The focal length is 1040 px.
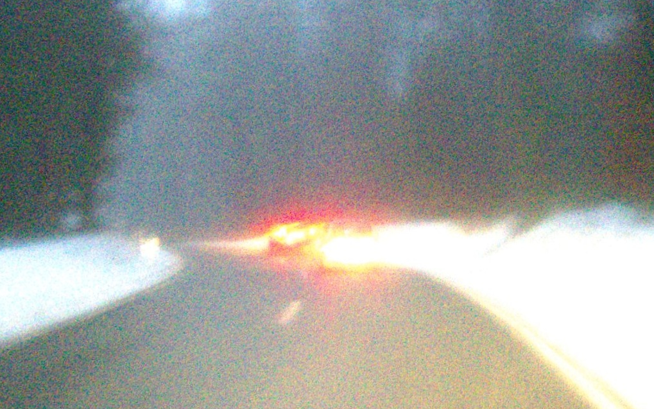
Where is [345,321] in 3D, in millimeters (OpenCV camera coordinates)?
(262, 1567, 14618)

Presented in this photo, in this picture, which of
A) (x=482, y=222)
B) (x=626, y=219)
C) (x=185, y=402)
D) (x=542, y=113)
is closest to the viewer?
(x=185, y=402)

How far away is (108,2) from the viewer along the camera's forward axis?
99.5ft

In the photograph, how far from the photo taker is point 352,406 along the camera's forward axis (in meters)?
8.08

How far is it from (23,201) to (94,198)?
292 inches

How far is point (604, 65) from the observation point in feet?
75.6

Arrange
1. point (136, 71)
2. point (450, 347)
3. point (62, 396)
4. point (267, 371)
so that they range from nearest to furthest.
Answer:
point (62, 396) → point (267, 371) → point (450, 347) → point (136, 71)

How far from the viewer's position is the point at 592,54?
23.0 m

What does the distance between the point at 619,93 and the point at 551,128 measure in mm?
12318

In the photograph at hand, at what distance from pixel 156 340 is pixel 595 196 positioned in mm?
18321

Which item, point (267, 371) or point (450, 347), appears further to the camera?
point (450, 347)

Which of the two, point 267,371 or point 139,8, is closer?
point 267,371

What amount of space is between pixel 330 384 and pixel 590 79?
16470mm

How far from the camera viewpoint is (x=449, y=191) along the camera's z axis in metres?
48.2

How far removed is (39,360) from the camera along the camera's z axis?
1129cm

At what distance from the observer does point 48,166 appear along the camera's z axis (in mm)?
35236

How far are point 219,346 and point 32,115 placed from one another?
71.0 feet

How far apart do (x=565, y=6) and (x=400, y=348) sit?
591 inches

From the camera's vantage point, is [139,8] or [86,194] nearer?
[139,8]

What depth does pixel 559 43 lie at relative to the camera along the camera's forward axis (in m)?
27.0

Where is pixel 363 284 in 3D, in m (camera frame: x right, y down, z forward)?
(0.97, 2.00, 27.20)

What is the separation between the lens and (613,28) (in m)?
22.9

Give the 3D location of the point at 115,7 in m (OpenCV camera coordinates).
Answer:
(-5.95, -5.35, 30.48)
